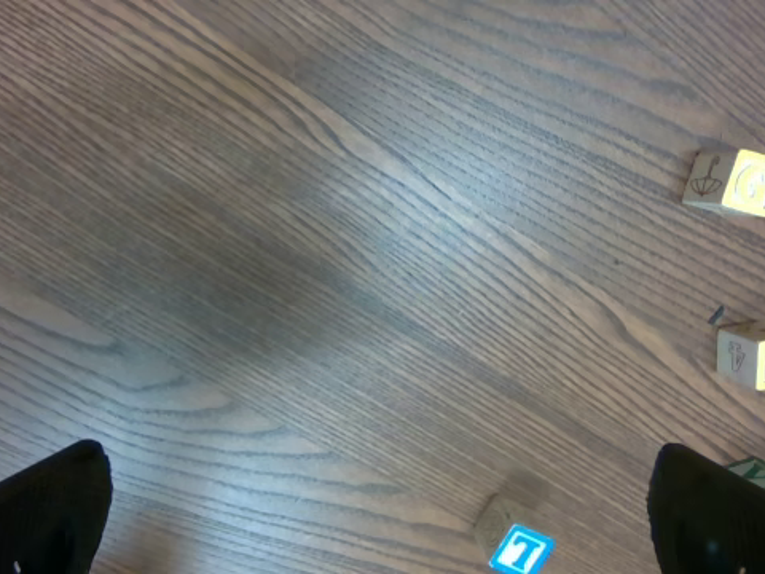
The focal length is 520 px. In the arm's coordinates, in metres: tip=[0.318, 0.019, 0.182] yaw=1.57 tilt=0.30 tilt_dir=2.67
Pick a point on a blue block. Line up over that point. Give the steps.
Blue block: at (525, 549)
Going straight down, the gripper lands at: (323, 286)
Offset right in the image ≈ 0.113 m
Offset up in the image ≈ -0.151 m
Image right, in the arm's axes = (cos(yaw), sin(yaw)) = (cos(1.57), sin(1.57)) = (0.001, 1.000)
Image up, in the arm's axes = (-sin(yaw), cos(yaw)) = (-1.000, 0.001)
Move = offset right × image right + offset up × image up = 0.113 × (0.001, 1.000) + (-0.151) × (-1.000, 0.001) = (0.151, 0.113) m
Goal = tip + move = (0.318, 0.019) + (0.151, 0.113) = (0.469, 0.132) m
Distance to move = √(0.151² + 0.113²) = 0.189 m
Lined up before the move (within 0.02 m)? 0.189 ≥ 0.02, so no
